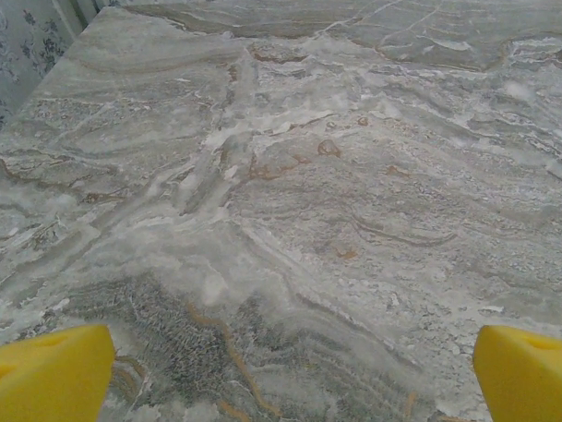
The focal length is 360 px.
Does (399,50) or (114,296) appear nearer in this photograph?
(114,296)

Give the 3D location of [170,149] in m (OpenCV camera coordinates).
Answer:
(-0.072, -0.040, 0.235)

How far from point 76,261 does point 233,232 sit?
8.2 cm

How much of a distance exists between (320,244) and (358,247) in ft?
0.061

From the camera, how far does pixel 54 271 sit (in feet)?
0.605

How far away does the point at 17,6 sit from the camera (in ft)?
1.145

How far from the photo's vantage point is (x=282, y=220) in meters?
0.192

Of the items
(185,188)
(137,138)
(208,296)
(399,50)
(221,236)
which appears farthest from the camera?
(399,50)

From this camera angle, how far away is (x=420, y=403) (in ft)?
0.442

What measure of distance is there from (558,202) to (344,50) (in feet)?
0.625

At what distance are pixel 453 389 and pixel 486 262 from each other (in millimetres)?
62

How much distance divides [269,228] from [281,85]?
5.09 inches

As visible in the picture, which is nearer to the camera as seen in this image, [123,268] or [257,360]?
[257,360]

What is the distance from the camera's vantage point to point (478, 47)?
0.916 feet

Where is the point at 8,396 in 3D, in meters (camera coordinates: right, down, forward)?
(-0.047, 0.032, 0.063)

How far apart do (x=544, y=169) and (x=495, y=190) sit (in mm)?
35

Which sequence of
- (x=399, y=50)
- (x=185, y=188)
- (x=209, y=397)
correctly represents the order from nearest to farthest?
(x=209, y=397) < (x=185, y=188) < (x=399, y=50)

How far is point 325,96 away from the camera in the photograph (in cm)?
25.6

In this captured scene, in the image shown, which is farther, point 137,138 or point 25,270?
point 137,138

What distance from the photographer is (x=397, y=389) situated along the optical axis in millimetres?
138

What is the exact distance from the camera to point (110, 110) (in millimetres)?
267

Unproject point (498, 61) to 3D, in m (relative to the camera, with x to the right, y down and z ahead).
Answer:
(0.163, -0.112, 0.265)

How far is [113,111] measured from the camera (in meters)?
0.266
